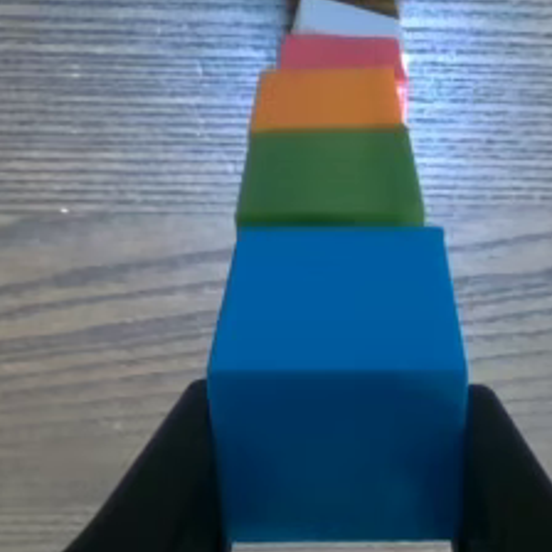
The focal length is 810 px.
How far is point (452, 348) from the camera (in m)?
0.08
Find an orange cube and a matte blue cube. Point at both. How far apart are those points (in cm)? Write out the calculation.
Orange cube: pixel (331, 97), depth ≈ 13.8 cm
Matte blue cube: pixel (336, 370), depth ≈ 8.0 cm
Difference across the image ≈ 3.3 cm
Depth difference = 13.8 − 8.0 = 5.8 cm
Straight-line distance = √(difference across the image² + depth difference²) = √(3.3² + 5.8²) = 6.7 cm
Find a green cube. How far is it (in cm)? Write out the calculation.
Location: (331, 176)
Edge pixels: (242, 177), (417, 177)
Apparent size = 417 − 242 = 175 px
True size ≈ 2.7 cm
Depth = focal length × true size / apparent size = 810 × 2.7 / 175 = 12.5 cm
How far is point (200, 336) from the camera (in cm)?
24.7
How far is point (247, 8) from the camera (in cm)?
20.0
